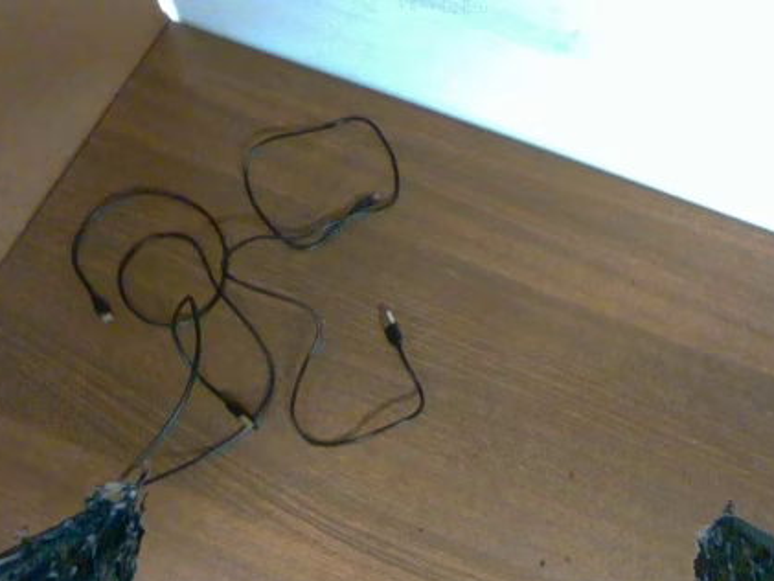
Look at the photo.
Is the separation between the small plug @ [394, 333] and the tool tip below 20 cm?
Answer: no
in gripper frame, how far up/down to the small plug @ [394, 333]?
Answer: down: 16.3 cm
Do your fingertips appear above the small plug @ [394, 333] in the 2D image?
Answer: no
